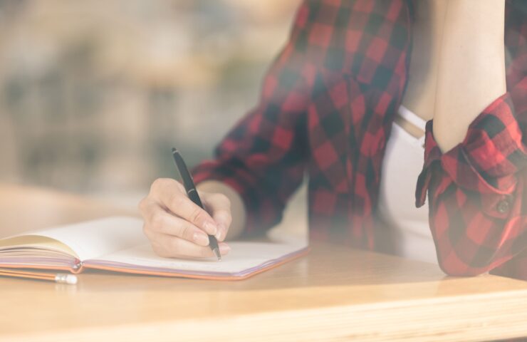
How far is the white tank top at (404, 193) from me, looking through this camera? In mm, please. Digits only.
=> 1164
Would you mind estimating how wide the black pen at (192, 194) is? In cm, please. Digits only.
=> 0.9
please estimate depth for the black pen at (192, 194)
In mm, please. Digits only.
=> 990
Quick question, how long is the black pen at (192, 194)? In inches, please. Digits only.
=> 5.1
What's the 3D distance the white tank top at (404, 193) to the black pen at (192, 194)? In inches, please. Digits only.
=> 12.0
